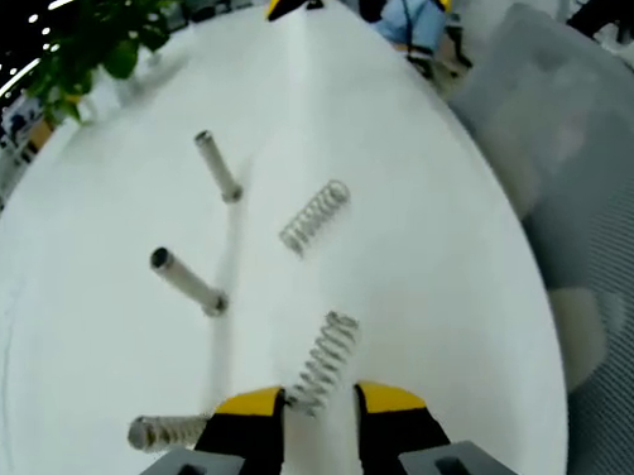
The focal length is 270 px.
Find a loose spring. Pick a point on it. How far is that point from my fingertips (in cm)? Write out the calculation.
Where the fingertips would meet: pixel (322, 388), depth ≈ 11.6 cm
Loose spring: pixel (325, 360), depth ≈ 12.9 cm
Ahead = object depth - fingertip depth = 12.9 - 11.6 = 1.3 cm
Right of the fingertips ≈ 0.2 cm
Down from the fingertips ≈ -1.0 cm
Straight-line distance = √(ahead² + right² + down²) = √(1.3² + 0.2² + (-1.0)²) = 1.7 cm
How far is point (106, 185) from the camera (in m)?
0.241
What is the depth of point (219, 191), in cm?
19.7
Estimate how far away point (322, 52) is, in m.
0.330
